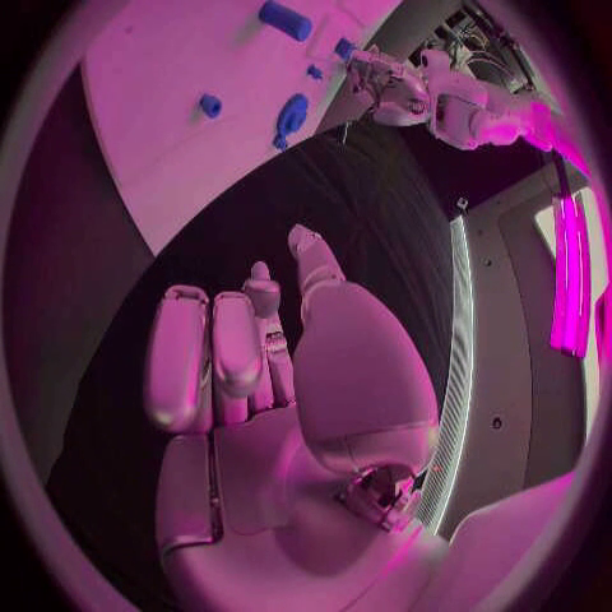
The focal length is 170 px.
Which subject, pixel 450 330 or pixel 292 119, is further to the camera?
pixel 450 330

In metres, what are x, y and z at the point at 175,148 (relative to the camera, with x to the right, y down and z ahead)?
(-0.105, -0.105, 0.096)

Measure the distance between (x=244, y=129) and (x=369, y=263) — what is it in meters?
0.803

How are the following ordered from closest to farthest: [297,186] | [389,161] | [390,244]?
[297,186]
[390,244]
[389,161]

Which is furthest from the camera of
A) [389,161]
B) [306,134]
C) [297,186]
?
[389,161]

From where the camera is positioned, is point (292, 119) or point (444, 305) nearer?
point (292, 119)

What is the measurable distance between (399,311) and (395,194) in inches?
33.13

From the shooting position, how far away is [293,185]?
0.732 meters

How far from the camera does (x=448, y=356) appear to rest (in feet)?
3.460

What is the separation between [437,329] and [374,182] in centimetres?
98.8

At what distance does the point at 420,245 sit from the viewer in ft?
3.803

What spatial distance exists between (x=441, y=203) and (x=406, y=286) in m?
2.047

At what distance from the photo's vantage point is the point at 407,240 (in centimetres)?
107.5

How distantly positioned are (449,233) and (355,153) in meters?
1.694

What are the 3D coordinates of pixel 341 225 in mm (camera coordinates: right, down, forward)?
(199, -324, 809)

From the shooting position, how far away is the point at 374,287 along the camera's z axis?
0.821 m

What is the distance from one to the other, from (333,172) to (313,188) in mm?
223

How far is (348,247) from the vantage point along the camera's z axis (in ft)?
2.624

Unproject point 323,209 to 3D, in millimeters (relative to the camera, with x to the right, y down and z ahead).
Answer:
(106, -374, 781)

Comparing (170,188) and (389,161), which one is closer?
(170,188)

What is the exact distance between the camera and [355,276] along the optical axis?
0.782m

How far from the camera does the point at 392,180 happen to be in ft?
3.971

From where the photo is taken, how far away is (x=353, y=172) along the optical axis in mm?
971
